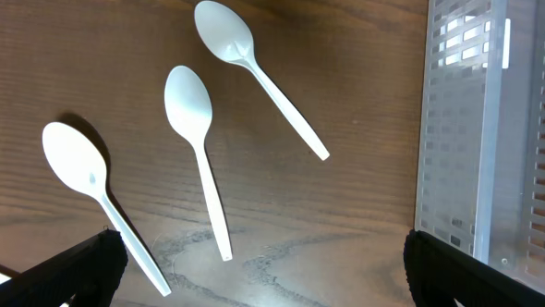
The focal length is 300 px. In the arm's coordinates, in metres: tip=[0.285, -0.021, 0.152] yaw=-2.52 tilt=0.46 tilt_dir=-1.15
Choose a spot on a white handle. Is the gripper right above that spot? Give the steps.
White handle: pixel (210, 190)
Spot straight below the gripper: (241, 178)
Offset right in the picture ≈ -0.027 m
Offset up in the picture ≈ -0.010 m
Picture right, in the arm's axes = (cos(yaw), sin(yaw)) = (cos(-2.52), sin(-2.52)) = (-0.813, -0.582)
Picture up, in the arm's axes = (-sin(yaw), cos(yaw)) = (0.582, -0.813)
Move = offset right · picture right + offset up · picture up = -0.027 · (-0.813, -0.582) + (-0.010) · (0.582, -0.813) = (0.016, 0.024) m
Target = tip + move = (0.285, -0.021) + (0.016, 0.024) = (0.301, 0.003) m
Length of the move = √(0.016² + 0.024²) = 0.029 m
Lined up (within 0.02 m)? 0.029 ≥ 0.02, so no
